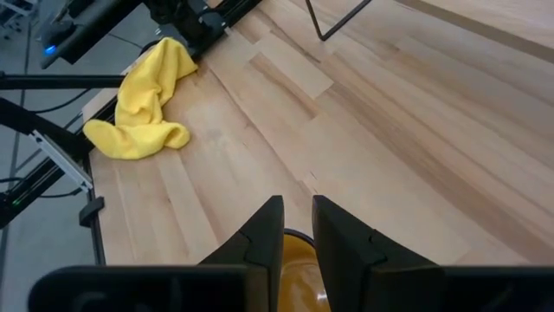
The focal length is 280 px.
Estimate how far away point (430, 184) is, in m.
0.310
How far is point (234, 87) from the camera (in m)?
0.519
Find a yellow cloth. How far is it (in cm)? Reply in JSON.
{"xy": [132, 139], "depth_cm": 54.3}
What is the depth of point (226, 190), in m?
0.423
